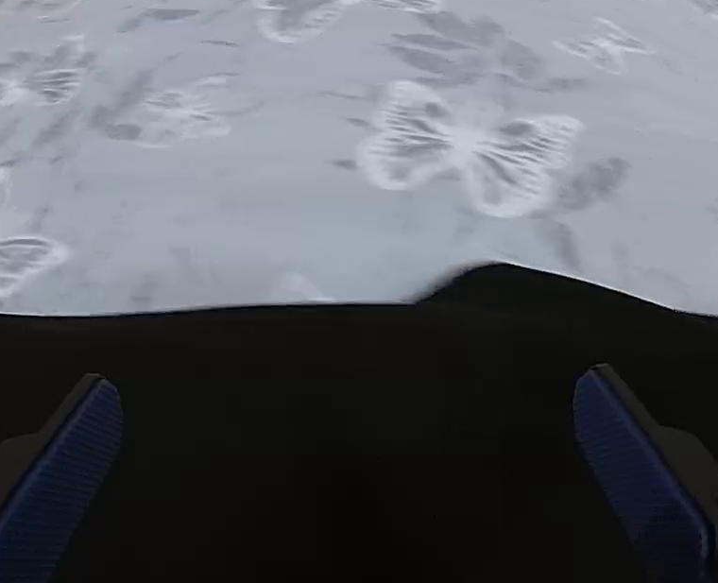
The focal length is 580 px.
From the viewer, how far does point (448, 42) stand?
356 mm

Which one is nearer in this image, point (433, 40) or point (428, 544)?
point (428, 544)

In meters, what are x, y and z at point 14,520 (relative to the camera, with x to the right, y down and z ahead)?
(-0.050, 0.036, 0.071)

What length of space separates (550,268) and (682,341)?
0.069 meters

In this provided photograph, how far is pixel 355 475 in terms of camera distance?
180 millimetres

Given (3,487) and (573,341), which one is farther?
(573,341)

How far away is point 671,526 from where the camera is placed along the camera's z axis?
0.246 feet

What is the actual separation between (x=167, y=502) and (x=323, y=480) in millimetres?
53

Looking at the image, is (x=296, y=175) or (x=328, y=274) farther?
(x=296, y=175)

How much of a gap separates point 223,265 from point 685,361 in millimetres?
196

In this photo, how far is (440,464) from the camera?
7.05 inches

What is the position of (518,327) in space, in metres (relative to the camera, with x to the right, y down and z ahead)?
(0.056, 0.014, 0.201)

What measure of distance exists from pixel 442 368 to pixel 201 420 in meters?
0.085

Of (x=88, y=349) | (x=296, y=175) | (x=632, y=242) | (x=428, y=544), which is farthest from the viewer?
(x=296, y=175)

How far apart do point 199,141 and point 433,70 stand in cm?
14.8

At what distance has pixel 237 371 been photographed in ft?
0.672

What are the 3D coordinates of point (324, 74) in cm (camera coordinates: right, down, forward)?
(-2.1, -13.5, 34.5)

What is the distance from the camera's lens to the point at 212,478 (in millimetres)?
183

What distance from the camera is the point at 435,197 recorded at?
272mm

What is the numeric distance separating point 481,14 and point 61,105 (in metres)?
0.307

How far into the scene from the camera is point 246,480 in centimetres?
18.2

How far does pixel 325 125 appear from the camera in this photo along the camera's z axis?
1.023 ft

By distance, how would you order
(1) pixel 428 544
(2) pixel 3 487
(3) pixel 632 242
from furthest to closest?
(3) pixel 632 242 → (1) pixel 428 544 → (2) pixel 3 487
